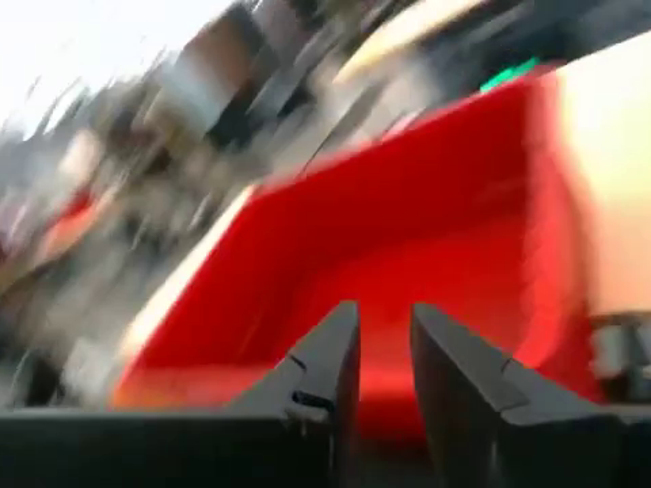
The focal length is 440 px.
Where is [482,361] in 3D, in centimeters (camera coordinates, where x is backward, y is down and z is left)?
(-7.2, 1.9, -2.6)

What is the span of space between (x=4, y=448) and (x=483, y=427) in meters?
0.056

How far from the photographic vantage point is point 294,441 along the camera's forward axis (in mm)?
35

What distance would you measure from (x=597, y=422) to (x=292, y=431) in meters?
0.029

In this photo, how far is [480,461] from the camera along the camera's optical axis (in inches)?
2.49

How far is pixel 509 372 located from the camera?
68mm

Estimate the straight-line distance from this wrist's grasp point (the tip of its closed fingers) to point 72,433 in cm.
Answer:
8.1

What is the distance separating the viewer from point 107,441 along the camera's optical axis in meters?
0.036

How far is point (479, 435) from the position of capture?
6.3 cm

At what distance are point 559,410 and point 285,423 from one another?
0.139 feet

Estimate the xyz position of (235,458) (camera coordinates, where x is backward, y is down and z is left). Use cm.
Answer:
(-3.6, 1.7, 0.7)

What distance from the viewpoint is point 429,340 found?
85 millimetres

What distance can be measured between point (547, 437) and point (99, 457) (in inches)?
1.77

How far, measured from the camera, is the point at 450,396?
2.93 inches

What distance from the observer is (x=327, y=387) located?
0.064 metres

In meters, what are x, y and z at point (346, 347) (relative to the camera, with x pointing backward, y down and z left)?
(-0.079, 0.019, -0.004)

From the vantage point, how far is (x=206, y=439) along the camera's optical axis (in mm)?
35

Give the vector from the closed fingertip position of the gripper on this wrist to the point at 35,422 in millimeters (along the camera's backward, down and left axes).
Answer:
(72, -4, 38)

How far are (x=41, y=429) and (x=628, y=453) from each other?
0.048 meters
